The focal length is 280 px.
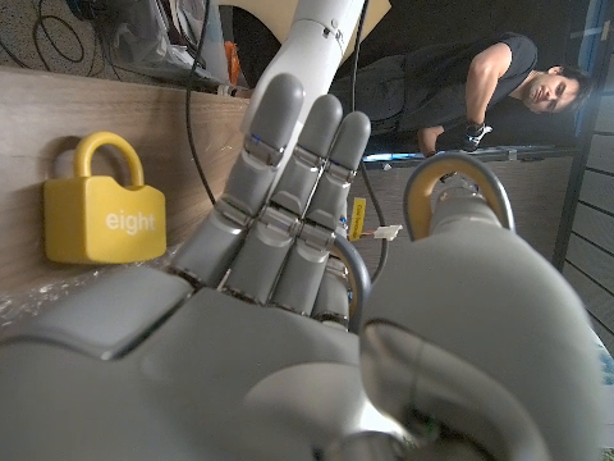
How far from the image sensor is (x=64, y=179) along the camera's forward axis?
0.175 metres

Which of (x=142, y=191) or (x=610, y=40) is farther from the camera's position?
(x=610, y=40)

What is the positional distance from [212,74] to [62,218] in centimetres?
155.5

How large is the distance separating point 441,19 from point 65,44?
5.994 ft

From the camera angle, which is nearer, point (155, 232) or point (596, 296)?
point (155, 232)

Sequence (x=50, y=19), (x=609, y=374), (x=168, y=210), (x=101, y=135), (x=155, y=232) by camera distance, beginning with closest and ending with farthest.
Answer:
(x=101, y=135) < (x=155, y=232) < (x=168, y=210) < (x=609, y=374) < (x=50, y=19)

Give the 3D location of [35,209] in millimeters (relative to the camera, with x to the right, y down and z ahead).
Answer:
(-154, -11, 174)

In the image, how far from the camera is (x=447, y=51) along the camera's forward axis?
1265mm

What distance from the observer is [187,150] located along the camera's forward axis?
1.021ft

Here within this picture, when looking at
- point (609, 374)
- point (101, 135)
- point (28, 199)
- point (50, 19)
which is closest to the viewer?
point (28, 199)

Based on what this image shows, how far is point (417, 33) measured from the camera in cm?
171.4

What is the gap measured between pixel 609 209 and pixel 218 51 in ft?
7.531

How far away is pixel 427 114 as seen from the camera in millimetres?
1351

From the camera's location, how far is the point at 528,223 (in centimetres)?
183.0

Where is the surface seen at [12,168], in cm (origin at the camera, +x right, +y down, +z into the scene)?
(-15.6, -3.0, 16.5)

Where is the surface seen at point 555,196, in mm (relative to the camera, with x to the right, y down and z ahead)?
(1629, -204, 1747)

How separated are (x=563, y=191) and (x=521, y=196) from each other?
0.813ft

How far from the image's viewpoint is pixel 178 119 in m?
0.298

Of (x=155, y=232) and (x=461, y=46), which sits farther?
(x=461, y=46)

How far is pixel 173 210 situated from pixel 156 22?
109.9cm

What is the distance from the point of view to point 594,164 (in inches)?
62.66

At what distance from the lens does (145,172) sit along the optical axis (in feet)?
0.834

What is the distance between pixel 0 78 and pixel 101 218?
0.077m
